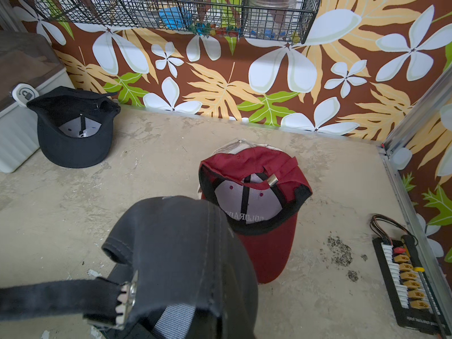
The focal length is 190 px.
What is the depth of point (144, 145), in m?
0.58
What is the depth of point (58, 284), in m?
0.13
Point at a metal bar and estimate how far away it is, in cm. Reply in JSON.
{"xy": [416, 114], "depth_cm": 51.4}
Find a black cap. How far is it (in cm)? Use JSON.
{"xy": [77, 113], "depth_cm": 60.6}
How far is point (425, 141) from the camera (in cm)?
50.3
